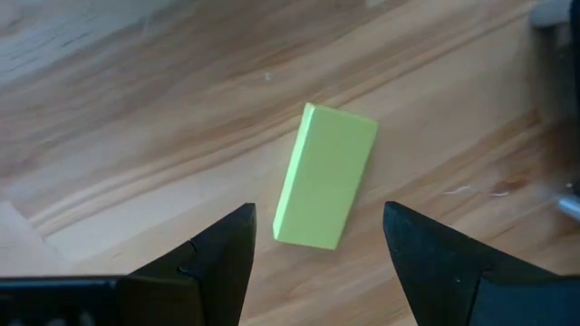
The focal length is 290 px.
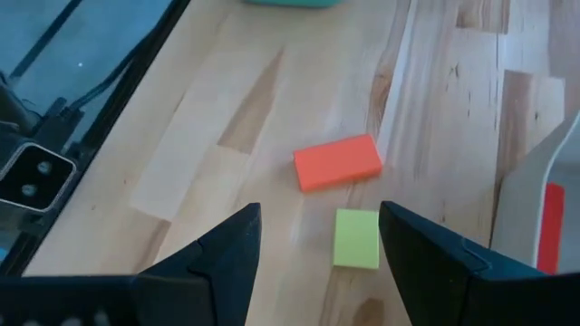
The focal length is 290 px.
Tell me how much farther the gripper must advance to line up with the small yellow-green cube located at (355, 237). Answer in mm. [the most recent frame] 65 mm.
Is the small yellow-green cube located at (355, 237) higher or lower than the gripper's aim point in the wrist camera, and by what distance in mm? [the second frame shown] Down 56 mm.
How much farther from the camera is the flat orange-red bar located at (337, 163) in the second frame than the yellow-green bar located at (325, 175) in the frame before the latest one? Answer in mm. 78 mm.
